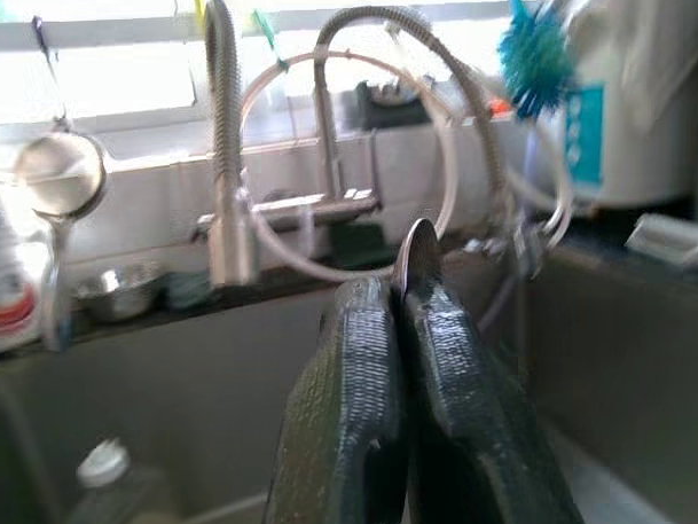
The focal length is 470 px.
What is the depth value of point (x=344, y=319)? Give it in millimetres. 74
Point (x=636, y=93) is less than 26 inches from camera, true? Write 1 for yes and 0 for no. 1
